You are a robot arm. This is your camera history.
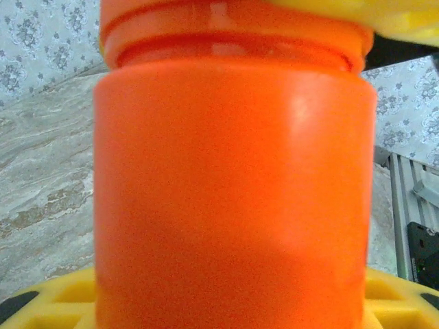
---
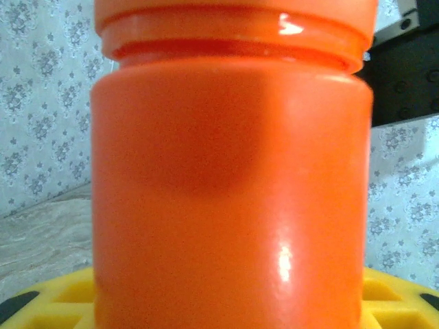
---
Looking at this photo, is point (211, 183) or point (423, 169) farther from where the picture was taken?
Point (423, 169)
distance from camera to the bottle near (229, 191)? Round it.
4 cm
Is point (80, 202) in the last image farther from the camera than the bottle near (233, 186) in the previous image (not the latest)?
Yes
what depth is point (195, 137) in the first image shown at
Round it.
4 cm
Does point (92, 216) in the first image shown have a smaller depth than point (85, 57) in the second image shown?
Yes
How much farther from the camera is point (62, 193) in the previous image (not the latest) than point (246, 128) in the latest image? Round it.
34 cm
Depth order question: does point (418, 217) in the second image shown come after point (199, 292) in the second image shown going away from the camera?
Yes
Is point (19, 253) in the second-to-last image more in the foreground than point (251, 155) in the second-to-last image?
No
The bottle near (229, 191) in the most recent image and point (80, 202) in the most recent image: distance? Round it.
68 cm
